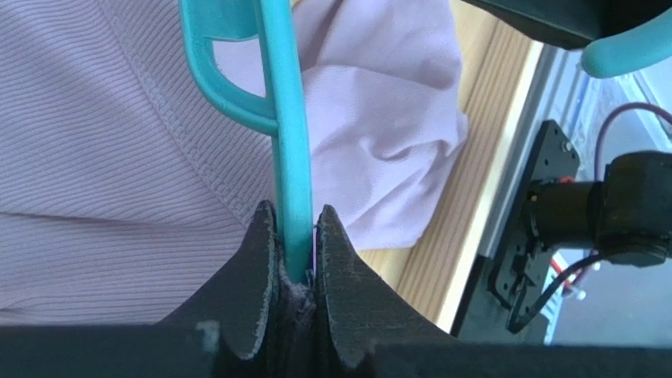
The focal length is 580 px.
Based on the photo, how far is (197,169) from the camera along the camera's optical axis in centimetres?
16.9

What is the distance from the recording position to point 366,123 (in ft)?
1.258

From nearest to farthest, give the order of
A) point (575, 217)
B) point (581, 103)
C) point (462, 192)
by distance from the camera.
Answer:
point (462, 192) → point (575, 217) → point (581, 103)

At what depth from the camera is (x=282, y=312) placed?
84mm

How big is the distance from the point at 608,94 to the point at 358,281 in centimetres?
70.5

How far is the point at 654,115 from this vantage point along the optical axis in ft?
2.620

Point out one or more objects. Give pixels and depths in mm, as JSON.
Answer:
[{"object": "teal bar", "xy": [278, 19], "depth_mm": 120}]

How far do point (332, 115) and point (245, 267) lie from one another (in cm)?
27.3

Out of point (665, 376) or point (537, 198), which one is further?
point (537, 198)

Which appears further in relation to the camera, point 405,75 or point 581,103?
point 581,103

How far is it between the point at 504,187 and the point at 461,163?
0.101 m

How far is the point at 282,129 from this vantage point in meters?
0.121

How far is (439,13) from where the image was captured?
17.41 inches

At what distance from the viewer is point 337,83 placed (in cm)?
37.0

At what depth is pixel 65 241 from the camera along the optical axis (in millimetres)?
188

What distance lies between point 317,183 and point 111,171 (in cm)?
20.0

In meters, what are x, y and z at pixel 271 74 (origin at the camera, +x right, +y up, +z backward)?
(-0.014, 0.024, -0.121)

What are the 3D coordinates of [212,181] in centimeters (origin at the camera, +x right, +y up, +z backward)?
(-3.6, 0.2, -16.8)
